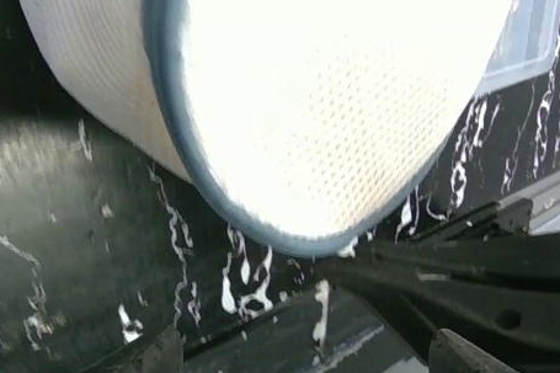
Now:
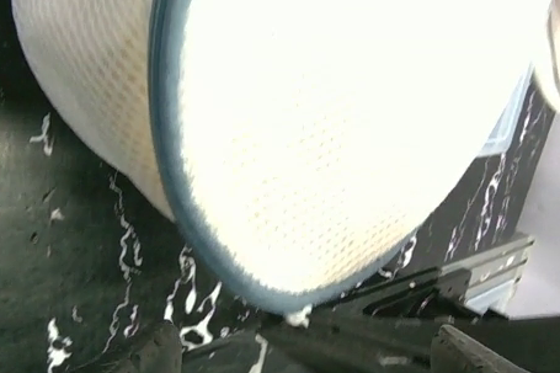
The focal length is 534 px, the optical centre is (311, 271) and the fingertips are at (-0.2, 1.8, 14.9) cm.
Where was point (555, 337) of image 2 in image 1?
out of view
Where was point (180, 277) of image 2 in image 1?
[231, 251]
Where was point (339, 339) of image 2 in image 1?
[383, 264]
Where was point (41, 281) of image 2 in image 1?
[105, 273]
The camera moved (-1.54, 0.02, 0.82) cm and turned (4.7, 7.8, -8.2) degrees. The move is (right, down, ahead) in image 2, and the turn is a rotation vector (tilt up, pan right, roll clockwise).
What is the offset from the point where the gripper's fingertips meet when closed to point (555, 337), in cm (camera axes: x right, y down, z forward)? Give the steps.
In image 1: out of view, so can't triangulate
Estimated depth ≈ 17.9 cm
Right of the camera = (x − centre x) × depth ÷ focal length = (555 − 311) × 17.9 ÷ 534 = 8.2 cm
Down from the camera = (y − centre y) × depth ÷ focal length = (337 − 271) × 17.9 ÷ 534 = 2.2 cm
Offset = (right, down, depth) − fingertips = (8.2, 2.2, 17.9) − (-0.2, 1.8, 14.9) = (8.4, 0.4, 3.0) cm
Between the fingers? no
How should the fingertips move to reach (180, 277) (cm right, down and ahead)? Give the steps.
In image 1: (231, 251)
Lens distortion: small
Corrected for the turn = (231, 251) rotated by (-4.7, -7.8, 8.2) degrees = (156, 278)
Shift in x = 156 − 180 = -24 px
Pixels from centre = 156 − 311 = -155 px
Depth = (focal length × move right − pixels from centre × move ahead) ÷ shift = (534 × (-1.54) − (-155) × 0.82) ÷ (-24) = (-822.36 − (-127.1)) ÷ (-24) = -695.26 ÷ (-24) = 29.0 cm
Right of the camera = (x − centre x) × depth ÷ focal length = (180 − 311) × 29.0 ÷ 534 = -7.1 cm
Down from the camera = (y − centre y) × depth ÷ focal length = (277 − 271) × 29.0 ÷ 534 = 0.3 cm
Offset = (right, down, depth) − fingertips = (-7.1, 0.3, 29.0) − (-0.2, 1.8, 14.9) = (-6.9, -1.5, 14.1) cm
Between the fingers? no
